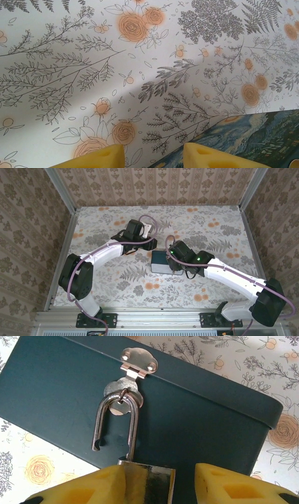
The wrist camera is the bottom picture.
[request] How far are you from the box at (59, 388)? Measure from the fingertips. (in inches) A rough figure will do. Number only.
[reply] 3
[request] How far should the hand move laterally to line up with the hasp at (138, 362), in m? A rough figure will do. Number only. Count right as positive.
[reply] -0.01
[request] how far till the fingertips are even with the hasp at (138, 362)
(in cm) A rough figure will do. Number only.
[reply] 4
